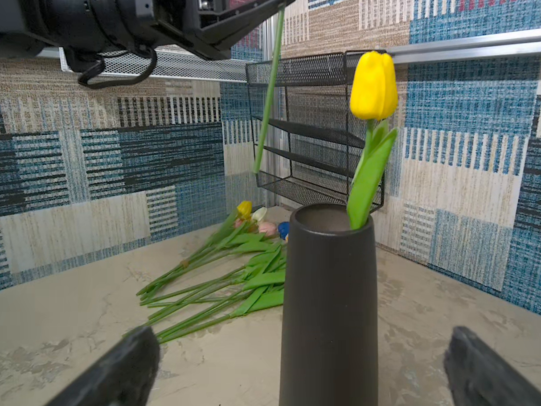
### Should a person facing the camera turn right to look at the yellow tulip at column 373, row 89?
No.

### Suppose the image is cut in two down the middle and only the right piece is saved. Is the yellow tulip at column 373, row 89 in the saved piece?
Yes.

